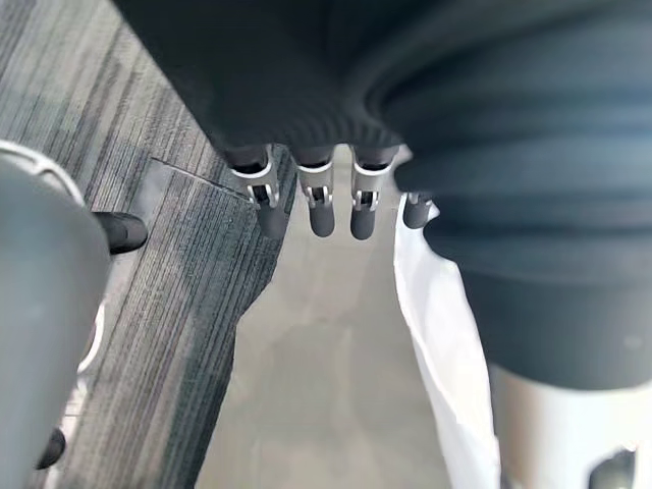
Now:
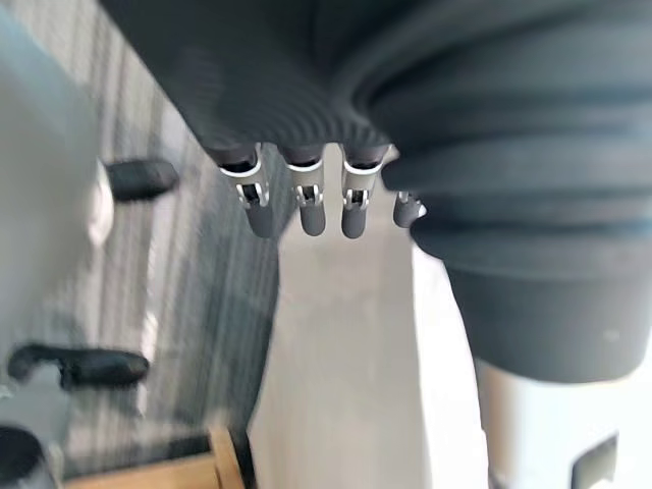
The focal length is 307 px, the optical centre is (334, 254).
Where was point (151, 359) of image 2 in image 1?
[70, 434]
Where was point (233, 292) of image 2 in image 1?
[184, 363]
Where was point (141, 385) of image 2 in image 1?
[51, 465]
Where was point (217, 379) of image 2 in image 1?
[144, 466]
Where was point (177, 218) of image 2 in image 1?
[139, 276]
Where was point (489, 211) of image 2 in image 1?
on the gripper
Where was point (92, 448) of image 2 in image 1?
out of view
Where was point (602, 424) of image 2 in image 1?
on the gripper
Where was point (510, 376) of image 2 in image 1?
on the gripper
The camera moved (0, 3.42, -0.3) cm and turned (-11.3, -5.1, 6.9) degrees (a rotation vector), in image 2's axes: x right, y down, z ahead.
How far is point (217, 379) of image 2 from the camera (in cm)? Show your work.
Same point in image 1: (144, 466)
Lens distortion: small
Without the rotation = (144, 466) rotated by (11.3, 5.1, -6.9) degrees = (217, 396)
Disparity in y = 396 - 379 = 17 px
Pixels from centre = 396 - 254 = 142 px
Depth = (focal length * move down - pixels from centre * move ahead) / disparity = (307 * 3.42 - 142 * (-0.3)) / 17 = (1049.94 - (-42.6)) / 17 = 1092.54 / 17 = 64.3 cm
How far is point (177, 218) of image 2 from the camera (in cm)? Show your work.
Same point in image 1: (139, 276)
Lens distortion: small
Without the rotation = (139, 276) rotated by (11.3, 5.1, -6.9) degrees = (176, 236)
Disparity in y = 236 - 218 = 18 px
Pixels from centre = 236 - 254 = -18 px
Depth = (focal length * move down - pixels from centre * move ahead) / disparity = (307 * 3.42 - (-18) * (-0.3)) / 18 = (1049.94 - 5.4) / 18 = 1044.54 / 18 = 58.0 cm
